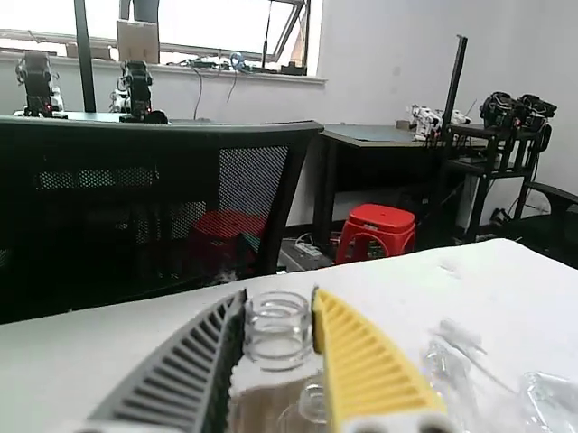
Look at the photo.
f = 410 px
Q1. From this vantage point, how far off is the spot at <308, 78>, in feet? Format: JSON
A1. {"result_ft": 7.5}

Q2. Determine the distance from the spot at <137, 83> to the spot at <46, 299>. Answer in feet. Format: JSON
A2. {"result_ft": 2.7}

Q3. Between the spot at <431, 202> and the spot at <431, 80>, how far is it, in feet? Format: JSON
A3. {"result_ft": 2.7}

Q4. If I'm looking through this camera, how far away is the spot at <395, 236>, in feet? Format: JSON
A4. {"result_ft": 5.5}

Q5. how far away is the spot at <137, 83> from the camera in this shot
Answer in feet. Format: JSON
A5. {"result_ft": 3.8}

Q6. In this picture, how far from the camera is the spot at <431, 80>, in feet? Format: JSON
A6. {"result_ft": 8.5}

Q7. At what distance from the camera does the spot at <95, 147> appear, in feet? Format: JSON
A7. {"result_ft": 1.4}

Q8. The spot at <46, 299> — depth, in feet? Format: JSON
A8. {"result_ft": 1.6}

